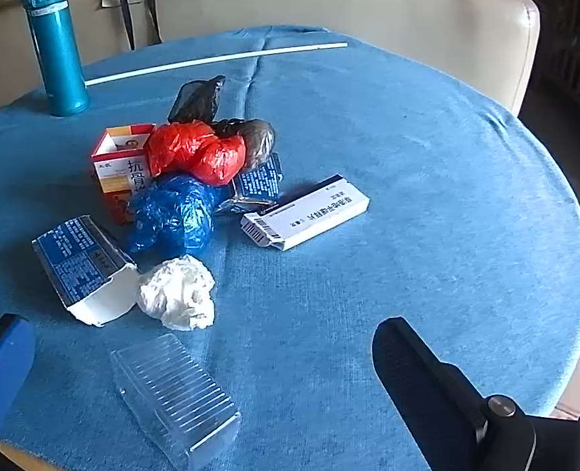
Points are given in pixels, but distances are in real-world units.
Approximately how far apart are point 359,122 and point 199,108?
0.244 metres

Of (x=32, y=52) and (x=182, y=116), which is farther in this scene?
(x=32, y=52)

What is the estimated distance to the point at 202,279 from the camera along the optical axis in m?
0.296

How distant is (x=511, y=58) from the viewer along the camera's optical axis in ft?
2.593

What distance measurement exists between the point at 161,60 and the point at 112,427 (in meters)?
0.661

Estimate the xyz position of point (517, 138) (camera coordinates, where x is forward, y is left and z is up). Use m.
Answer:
(0.539, -0.354, 0.132)

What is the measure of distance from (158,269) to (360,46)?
684 millimetres

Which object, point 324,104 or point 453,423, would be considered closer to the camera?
point 453,423

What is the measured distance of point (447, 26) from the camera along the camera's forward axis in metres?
0.768

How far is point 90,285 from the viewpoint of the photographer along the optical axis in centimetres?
27.6

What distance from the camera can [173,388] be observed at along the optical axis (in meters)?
0.258

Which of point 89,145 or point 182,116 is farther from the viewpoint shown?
point 89,145

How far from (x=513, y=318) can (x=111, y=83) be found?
0.671 m

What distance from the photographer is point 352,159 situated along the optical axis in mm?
466

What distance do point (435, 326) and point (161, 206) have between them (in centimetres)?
24.1

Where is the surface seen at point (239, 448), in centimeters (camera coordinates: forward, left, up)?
(23.3, 2.6, -13.5)

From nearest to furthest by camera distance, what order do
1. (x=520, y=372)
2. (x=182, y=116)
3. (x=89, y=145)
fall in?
(x=520, y=372) → (x=182, y=116) → (x=89, y=145)

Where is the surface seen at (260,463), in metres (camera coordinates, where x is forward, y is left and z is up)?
(0.227, 0.011, -0.143)

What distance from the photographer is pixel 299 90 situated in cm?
59.8

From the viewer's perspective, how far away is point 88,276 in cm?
28.1

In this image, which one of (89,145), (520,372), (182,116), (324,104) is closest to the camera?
(520,372)

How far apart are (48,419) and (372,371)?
229mm

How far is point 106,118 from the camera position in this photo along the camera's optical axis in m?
0.520
